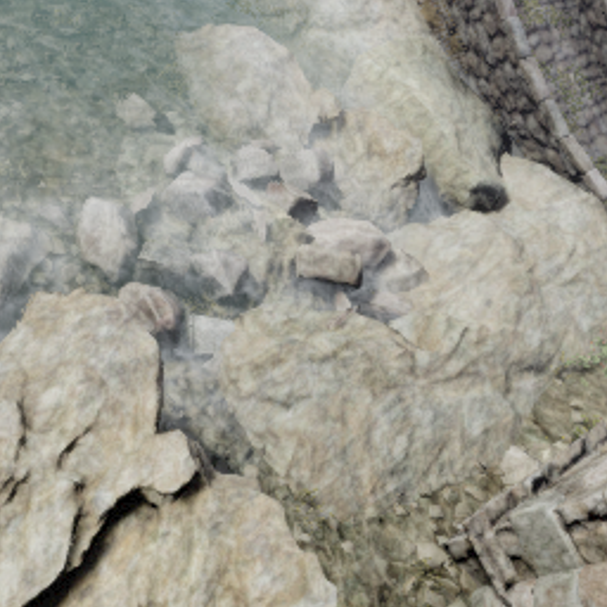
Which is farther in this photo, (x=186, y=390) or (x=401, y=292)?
(x=401, y=292)

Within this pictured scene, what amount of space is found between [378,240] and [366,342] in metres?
1.79

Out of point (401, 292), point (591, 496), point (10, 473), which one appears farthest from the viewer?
point (401, 292)

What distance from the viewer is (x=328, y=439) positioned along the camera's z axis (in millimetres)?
7580

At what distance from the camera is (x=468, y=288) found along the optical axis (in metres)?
9.82

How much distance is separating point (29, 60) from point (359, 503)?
675 centimetres

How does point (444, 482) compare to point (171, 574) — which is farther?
point (444, 482)

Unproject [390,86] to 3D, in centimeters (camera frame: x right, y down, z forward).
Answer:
(132, -334, 1131)

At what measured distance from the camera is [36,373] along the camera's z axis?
5.51 metres

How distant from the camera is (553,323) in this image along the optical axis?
33.4 feet

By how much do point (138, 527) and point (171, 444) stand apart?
1.72 ft

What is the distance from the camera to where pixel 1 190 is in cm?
815

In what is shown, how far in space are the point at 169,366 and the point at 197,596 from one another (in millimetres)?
3472

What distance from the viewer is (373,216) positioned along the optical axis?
10.4m

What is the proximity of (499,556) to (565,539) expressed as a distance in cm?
74

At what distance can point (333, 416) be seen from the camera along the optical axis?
773 centimetres

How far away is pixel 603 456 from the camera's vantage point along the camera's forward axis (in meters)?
7.25

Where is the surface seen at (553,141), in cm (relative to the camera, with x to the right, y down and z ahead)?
(416, -274, 1238)

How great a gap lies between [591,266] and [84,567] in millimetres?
8759

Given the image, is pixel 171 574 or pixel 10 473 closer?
pixel 171 574

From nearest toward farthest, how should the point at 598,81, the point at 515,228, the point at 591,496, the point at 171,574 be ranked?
the point at 171,574 < the point at 591,496 < the point at 515,228 < the point at 598,81

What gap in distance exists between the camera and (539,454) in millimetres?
8718

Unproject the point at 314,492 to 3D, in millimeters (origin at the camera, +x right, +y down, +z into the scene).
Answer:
(102, 1724, 7262)
